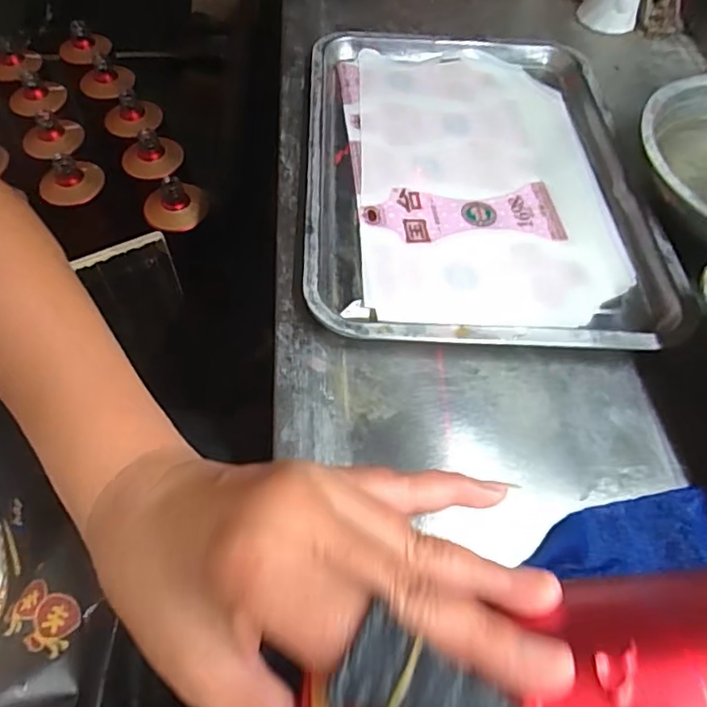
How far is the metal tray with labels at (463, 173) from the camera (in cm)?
45.5
